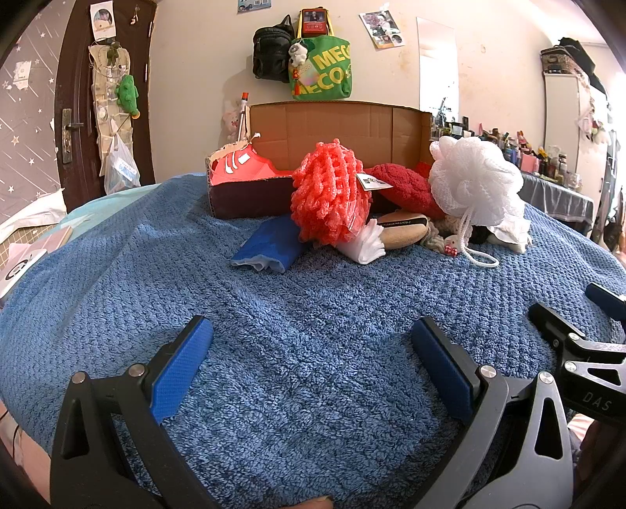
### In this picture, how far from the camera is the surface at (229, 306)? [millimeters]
124 mm.

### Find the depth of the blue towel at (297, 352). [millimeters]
100 mm.

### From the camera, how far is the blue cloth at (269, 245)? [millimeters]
162 mm.

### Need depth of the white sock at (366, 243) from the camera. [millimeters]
156 mm.

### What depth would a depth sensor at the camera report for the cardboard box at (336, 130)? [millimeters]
425 mm.

